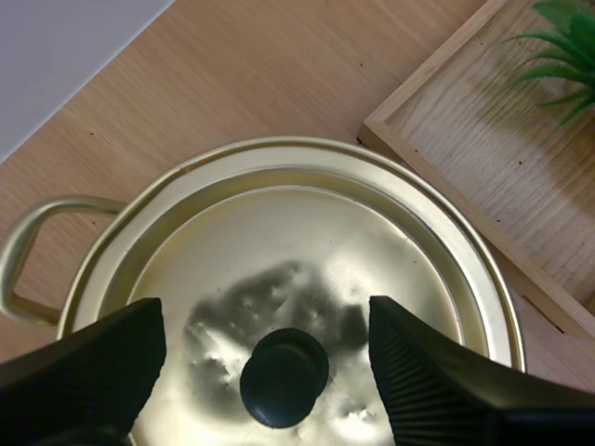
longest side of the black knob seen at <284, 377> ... 3 cm.
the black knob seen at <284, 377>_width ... 2 cm.
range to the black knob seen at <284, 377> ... 10 cm.
